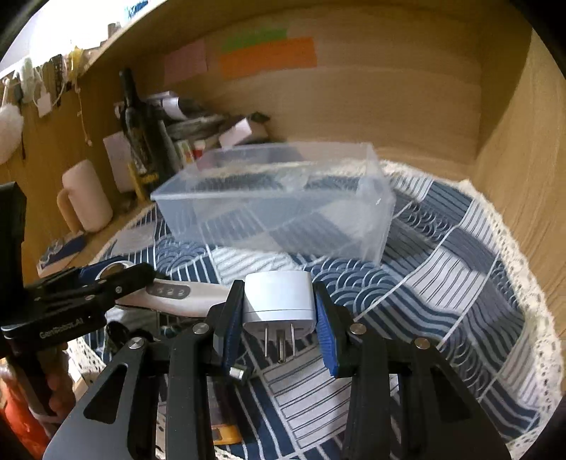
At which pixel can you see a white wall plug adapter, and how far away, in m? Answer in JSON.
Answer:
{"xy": [278, 301], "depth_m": 0.099}

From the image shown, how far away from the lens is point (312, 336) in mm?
153

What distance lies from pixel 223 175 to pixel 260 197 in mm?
224

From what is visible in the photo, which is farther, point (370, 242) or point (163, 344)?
point (370, 242)

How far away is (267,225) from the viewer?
0.21 m

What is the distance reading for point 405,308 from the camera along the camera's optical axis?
15.5 centimetres

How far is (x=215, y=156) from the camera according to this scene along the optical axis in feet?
1.11

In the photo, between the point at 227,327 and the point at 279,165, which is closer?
the point at 227,327

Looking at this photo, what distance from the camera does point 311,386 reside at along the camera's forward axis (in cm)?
12.1

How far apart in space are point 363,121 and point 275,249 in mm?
290

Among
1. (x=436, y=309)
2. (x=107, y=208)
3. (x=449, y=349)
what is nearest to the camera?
(x=449, y=349)

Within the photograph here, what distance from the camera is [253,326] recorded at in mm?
99

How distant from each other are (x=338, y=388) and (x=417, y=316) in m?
0.09

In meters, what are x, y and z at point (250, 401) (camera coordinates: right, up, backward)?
(-0.019, -0.114, -0.117)

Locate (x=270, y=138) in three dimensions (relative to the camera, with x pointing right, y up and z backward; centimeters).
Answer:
(-1.6, 20.1, -42.2)

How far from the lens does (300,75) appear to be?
12.49 inches

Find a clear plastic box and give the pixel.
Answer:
(279,198)

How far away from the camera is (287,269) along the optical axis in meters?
0.21

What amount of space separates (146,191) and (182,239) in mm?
221
